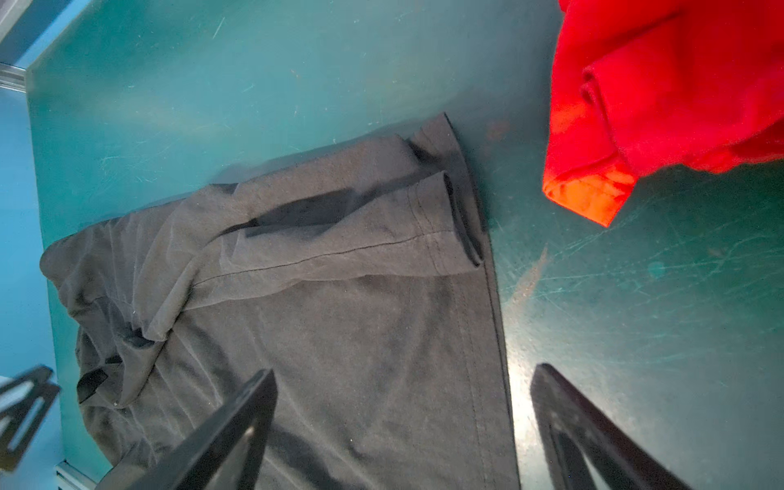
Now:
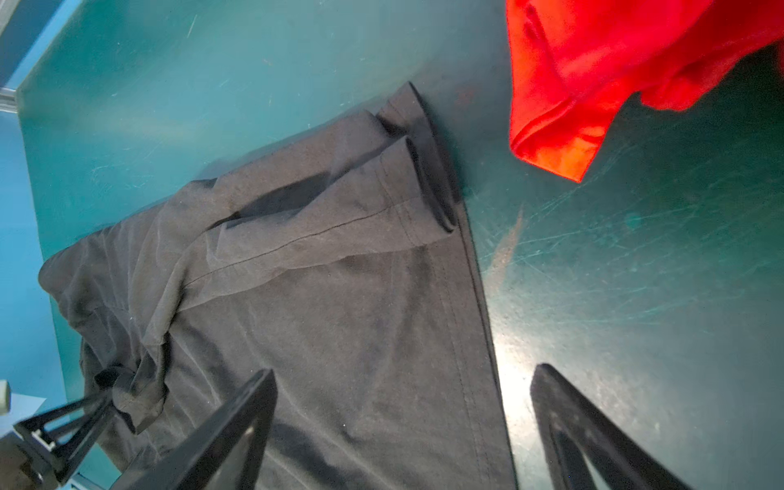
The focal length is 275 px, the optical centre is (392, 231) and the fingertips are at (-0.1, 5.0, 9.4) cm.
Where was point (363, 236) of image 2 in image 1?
[388, 260]
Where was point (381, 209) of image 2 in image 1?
[410, 237]
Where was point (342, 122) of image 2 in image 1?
[371, 143]
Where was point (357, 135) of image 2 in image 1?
[387, 158]
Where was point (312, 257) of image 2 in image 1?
[331, 272]
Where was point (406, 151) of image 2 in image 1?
[443, 186]
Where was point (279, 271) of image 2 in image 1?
[294, 282]
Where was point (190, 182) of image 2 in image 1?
[209, 185]
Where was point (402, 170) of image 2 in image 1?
[436, 203]
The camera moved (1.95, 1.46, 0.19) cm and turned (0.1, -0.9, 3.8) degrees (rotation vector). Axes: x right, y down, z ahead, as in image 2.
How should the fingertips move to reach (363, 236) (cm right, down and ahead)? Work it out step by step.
Same point in image 1: (388, 260)
Lens distortion: small
With the camera's turn undone = (388, 260) rotated by (-0.1, 0.9, -3.8) degrees = (394, 261)
Shift in x = 394 - 363 = 31 px
Pixels from centre = 394 - 392 = 2 px
Depth = (focal length · move right - pixels from centre · move ahead) / shift = (275 · 1.95 - 2 · 0.19) / 31 = (536.25 - 0.38) / 31 = 535.87 / 31 = 17.3 cm
Right of the camera = (x - centre x) · depth / focal length = (363 - 392) · 17.3 / 275 = -1.8 cm
Down from the camera = (y - centre y) · depth / focal length = (236 - 231) · 17.3 / 275 = 0.3 cm
From the fingertips = (right, down, depth) - fingertips = (-1.8, 0.3, 17.3) - (-0.1, 5.0, 9.4) = (-1.7, -4.7, 7.9) cm
If I closed now, would that point be between the fingertips? no
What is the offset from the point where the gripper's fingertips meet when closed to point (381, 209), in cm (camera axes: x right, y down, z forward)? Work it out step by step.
Same point in image 1: (410, 237)
Lens distortion: small
With the camera's turn undone = (410, 237) rotated by (-0.1, 0.9, -3.8) degrees = (415, 236)
Shift in x = 415 - 381 = 34 px
Pixels from centre = 415 - 392 = 23 px
Depth = (focal length · move right - pixels from centre · move ahead) / shift = (275 · 1.95 - 23 · 0.19) / 34 = (536.25 - 4.37) / 34 = 531.88 / 34 = 15.6 cm
Right of the camera = (x - centre x) · depth / focal length = (381 - 392) · 15.6 / 275 = -0.6 cm
Down from the camera = (y - centre y) · depth / focal length = (209 - 231) · 15.6 / 275 = -1.2 cm
From the fingertips = (right, down, depth) - fingertips = (-0.6, -1.2, 15.6) - (-0.1, 5.0, 9.4) = (-0.5, -6.2, 6.2) cm
If I closed now, would that point be between the fingertips? no
